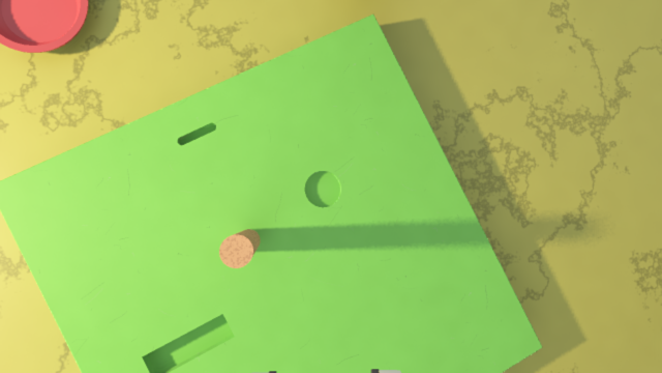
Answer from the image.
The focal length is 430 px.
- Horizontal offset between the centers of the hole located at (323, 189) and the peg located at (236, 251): 44 millimeters
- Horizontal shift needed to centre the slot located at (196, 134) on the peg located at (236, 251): 58 millimeters
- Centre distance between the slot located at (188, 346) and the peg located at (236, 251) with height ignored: 56 millimeters
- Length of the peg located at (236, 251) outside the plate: 66 millimeters
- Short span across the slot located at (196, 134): 4 millimeters
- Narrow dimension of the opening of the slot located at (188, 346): 12 millimeters
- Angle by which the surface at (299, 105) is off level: 0°
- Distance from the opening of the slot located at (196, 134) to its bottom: 5 millimeters
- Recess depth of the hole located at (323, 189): 4 millimeters
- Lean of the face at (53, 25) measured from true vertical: 90°
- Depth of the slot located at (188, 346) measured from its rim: 7 millimeters
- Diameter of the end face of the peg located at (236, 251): 11 millimeters
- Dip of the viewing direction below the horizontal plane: 82°
